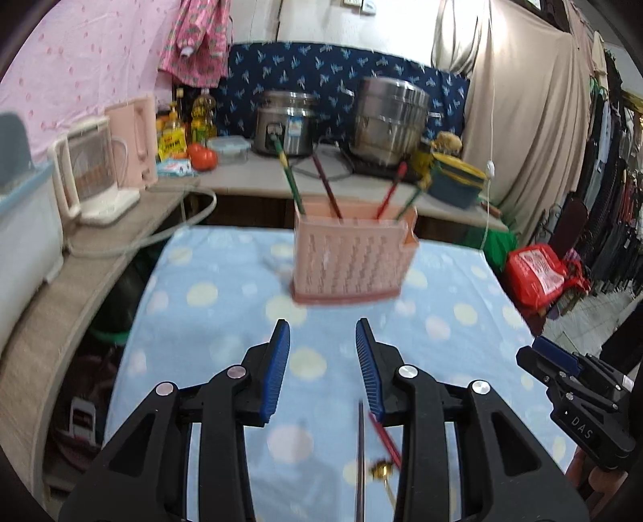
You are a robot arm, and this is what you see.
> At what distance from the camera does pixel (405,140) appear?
757 mm
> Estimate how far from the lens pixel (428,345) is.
329 mm
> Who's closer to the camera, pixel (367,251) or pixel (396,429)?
pixel (396,429)
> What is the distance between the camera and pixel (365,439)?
217 mm
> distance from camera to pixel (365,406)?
251 mm
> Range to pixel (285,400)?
248 mm
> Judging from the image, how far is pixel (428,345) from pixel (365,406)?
140 mm
